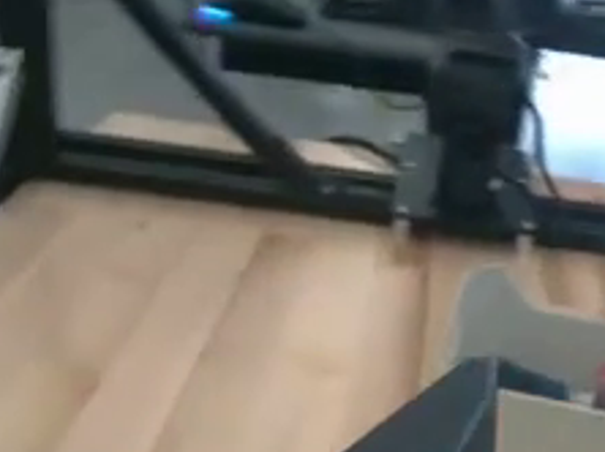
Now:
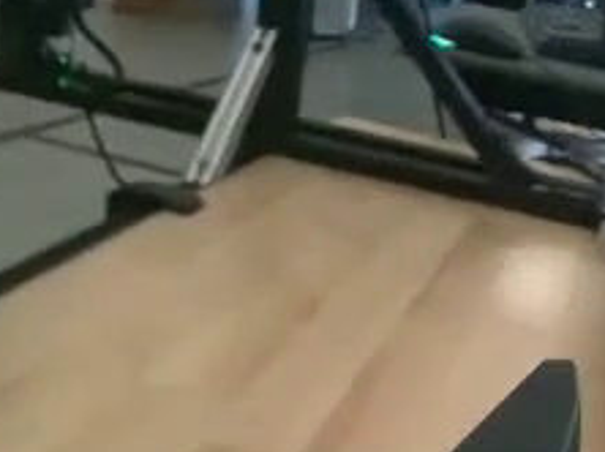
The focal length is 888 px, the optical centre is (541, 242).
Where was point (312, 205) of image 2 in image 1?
[85, 243]
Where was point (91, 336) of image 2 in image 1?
out of view
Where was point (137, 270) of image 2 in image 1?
out of view
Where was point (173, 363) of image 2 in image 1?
out of view
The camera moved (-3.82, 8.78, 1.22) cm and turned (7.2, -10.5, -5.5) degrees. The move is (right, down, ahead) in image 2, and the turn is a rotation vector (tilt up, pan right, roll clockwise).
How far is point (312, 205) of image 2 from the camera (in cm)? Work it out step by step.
Match in image 1: (85, 243)
Lens distortion: small
With the camera's turn undone = (85, 243) rotated by (-7.2, 10.5, 5.5) degrees = (270, 318)
Parallax in y = 318 - 205 = 113 px
Pixels from centre = 318 - 242 = 76 px
Depth = (focal length × move down - pixels from centre × move ahead) / parallax = (888 × 8.78 - 76 × 1.22) / 113 = (7796.64 - 92.72) / 113 = 7703.92 / 113 = 68.2 cm
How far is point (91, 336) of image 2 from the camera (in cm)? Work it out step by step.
Match in image 1: out of view, so can't triangulate
Estimated depth ≈ 44.9 cm
